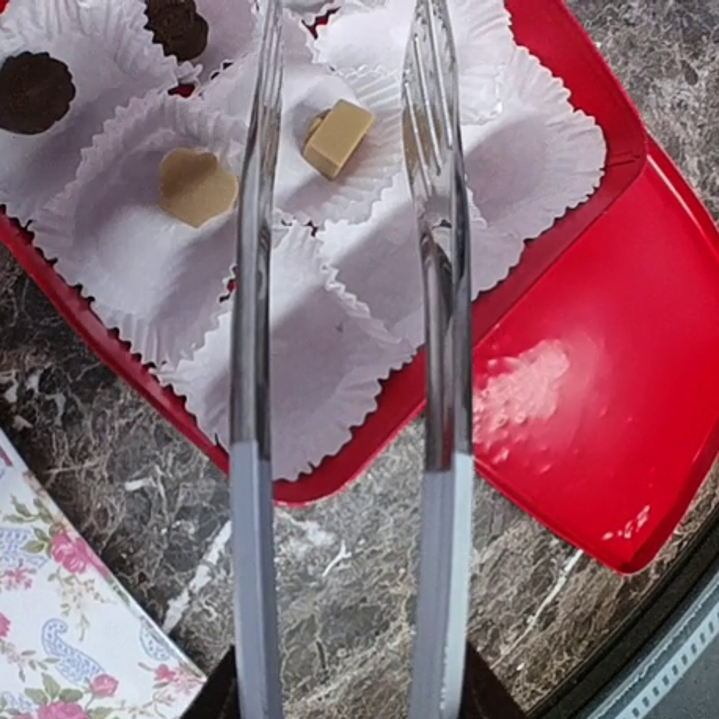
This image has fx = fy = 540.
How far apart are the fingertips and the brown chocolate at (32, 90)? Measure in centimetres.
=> 19 centimetres away.
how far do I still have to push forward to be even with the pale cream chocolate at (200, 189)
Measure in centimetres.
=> 11 centimetres in the pointing direction.
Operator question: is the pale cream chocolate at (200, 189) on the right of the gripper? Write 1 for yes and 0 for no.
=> 0
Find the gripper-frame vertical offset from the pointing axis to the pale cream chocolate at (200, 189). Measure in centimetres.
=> Move 8 centimetres up.
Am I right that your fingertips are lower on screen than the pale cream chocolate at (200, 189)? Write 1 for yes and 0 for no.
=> 1.
